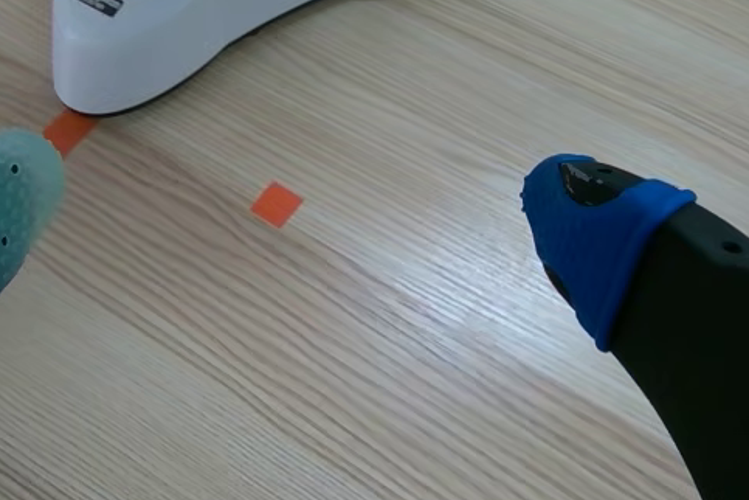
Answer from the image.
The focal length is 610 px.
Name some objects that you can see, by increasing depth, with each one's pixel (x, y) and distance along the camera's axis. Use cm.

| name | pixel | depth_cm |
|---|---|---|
| orange tape square | [276, 204] | 30.2 |
| orange tape square | [70, 128] | 31.5 |

